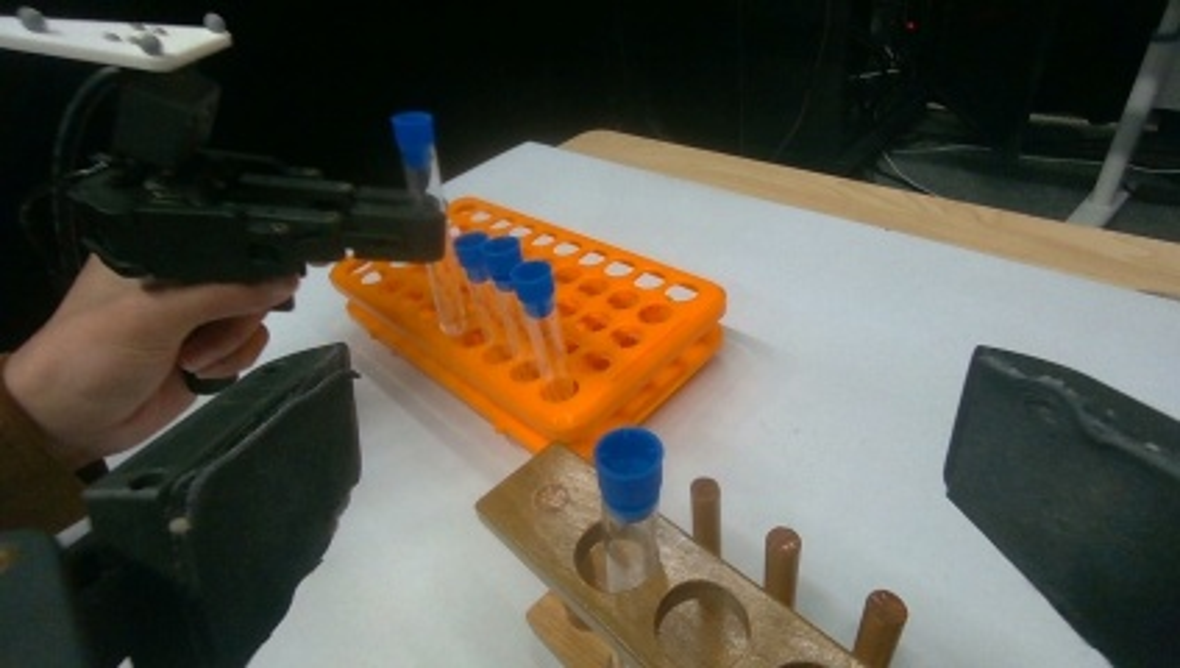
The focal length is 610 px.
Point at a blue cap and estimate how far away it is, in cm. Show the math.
Pixel: (627, 452)
Edge pixels: (628, 427), (628, 519)
Size in the image = 519 − 427 = 92 px
Actual size ≈ 2.2 cm
Distance from the camera = focal length × actual size ÷ size in the image = 610 × 2.2 ÷ 92 = 14.6 cm
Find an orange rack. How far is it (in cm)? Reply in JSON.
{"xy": [641, 313], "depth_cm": 31.4}
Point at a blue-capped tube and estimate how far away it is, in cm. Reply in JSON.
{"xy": [535, 271], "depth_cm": 23.5}
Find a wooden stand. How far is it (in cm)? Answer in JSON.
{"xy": [699, 619], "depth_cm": 15.5}
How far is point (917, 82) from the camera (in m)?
1.870
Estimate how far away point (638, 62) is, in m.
1.647
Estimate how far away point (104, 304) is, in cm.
23.7
